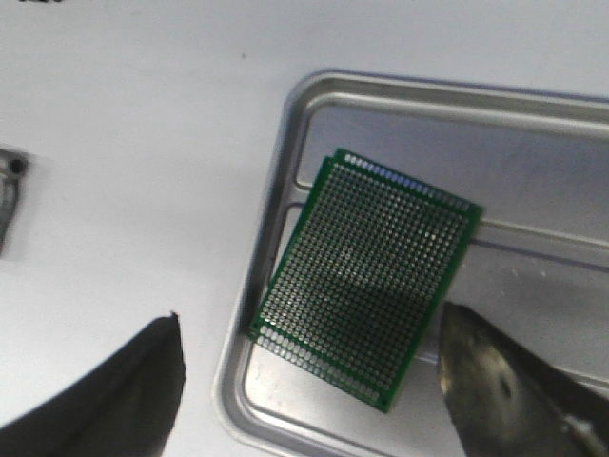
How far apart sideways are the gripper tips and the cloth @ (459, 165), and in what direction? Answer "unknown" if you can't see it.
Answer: unknown
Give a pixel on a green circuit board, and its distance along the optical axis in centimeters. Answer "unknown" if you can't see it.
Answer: (366, 271), 18.2 centimeters
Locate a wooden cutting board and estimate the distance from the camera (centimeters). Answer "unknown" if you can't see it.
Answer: unknown
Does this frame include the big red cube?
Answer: No.
